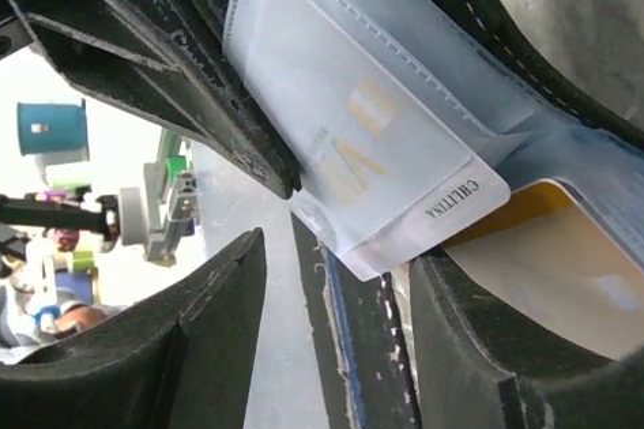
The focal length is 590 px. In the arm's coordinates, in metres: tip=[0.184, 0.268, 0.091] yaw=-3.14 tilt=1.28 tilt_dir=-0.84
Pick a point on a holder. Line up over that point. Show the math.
Holder: at (356, 365)
Going straight down, the gripper lands at: (335, 245)
Offset right in the image ≈ -0.167 m (measured parallel to the ground, though from here the point appears right of the landing spot)
Offset up in the image ≈ -0.107 m
Image right, in the arm's axes = (cos(yaw), sin(yaw)) = (cos(-3.14), sin(-3.14)) = (-1.000, -0.002)
Image up, in the arm's axes = (-sin(yaw), cos(yaw)) = (0.002, -1.000)
Move = offset right × image right + offset up × image up = -0.167 × (-1.000, -0.002) + (-0.107) × (0.002, -1.000) = (0.167, 0.107) m
Target = tip + move = (0.184, 0.268) + (0.167, 0.107) = (0.351, 0.375) m
Length of the move = √(0.167² + 0.107²) = 0.198 m
Lined up before the move (within 0.02 m)? 0.198 ≥ 0.02, so no
